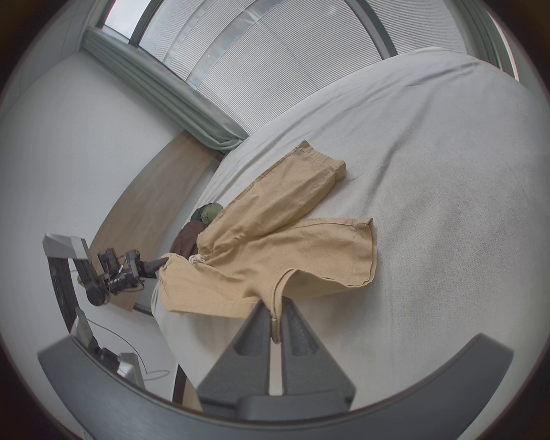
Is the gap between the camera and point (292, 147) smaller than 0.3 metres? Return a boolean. false
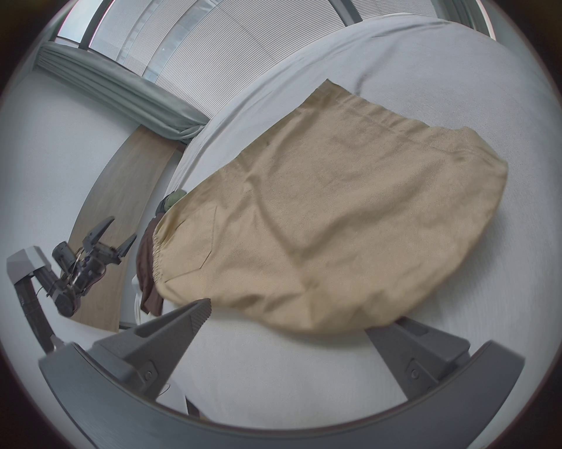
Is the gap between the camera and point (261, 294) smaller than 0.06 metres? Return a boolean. false
